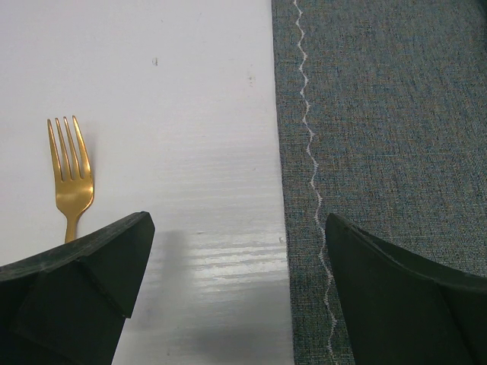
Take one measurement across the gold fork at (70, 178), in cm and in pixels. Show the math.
Real span ≈ 2.5 cm
Opposite edges: (55, 180), (92, 176)
Span in pixels = sqrt((92 - 55)^2 + (180 - 176)^2) = 37 px
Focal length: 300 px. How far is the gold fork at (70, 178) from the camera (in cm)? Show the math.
Depth = focal length * real span / span in pixels = 300 * 2.5 / 37 = 20.3 cm
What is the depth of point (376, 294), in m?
0.09
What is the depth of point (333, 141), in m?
0.20
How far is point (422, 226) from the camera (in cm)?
18.1
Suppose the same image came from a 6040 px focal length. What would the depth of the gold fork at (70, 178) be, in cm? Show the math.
Depth = focal length * real span / span in pixels = 6040 * 2.5 / 37 = 408.1 cm
